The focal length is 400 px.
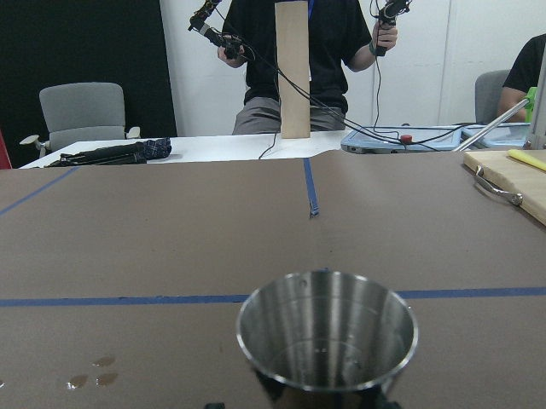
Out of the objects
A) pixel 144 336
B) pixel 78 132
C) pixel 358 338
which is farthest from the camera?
pixel 78 132

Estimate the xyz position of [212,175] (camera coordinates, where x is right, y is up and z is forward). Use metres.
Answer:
(-0.095, 0.050, 0.621)

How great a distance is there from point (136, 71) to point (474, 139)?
1921mm

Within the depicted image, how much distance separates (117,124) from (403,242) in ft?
7.285

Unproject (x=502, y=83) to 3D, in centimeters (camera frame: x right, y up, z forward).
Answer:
(98.0, 52.6, 169.0)

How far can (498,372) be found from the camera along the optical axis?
0.234 meters

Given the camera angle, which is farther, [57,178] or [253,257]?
[57,178]

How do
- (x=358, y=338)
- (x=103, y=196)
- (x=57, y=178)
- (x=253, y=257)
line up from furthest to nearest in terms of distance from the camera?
(x=57, y=178) → (x=103, y=196) → (x=253, y=257) → (x=358, y=338)

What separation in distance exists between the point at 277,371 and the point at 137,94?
243.3 cm

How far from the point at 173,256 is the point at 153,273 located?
0.102ft

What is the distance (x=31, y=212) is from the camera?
511 millimetres

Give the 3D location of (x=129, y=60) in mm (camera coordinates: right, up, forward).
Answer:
(-819, 829, 2250)

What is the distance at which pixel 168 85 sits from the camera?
7.582ft

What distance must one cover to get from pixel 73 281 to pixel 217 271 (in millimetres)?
129

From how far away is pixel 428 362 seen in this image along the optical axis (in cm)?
24.5

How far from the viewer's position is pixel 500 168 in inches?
20.50

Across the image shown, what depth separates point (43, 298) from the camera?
331mm

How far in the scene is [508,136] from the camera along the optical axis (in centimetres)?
102.5

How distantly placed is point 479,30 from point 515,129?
5.107 ft

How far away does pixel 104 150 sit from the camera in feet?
3.305

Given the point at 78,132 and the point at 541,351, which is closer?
the point at 541,351

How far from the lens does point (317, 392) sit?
9.2 cm

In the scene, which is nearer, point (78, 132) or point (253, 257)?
point (253, 257)
